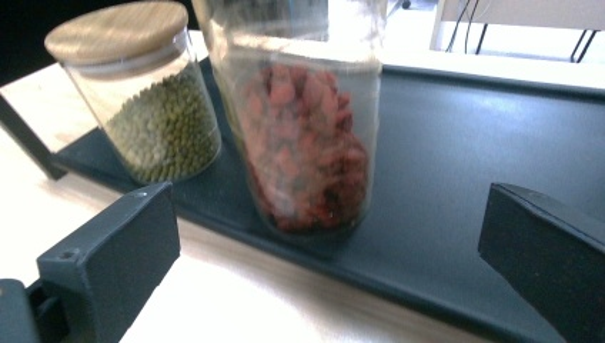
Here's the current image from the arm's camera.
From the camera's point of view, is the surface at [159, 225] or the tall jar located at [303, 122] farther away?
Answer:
The tall jar located at [303, 122]
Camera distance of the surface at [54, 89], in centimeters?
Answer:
33.2 cm
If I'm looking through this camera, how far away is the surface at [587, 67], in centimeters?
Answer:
27.2 cm
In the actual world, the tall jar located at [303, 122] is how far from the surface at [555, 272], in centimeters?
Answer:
8.5 cm
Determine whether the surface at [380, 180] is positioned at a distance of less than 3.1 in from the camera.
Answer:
No
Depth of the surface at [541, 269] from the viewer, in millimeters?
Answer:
72 mm
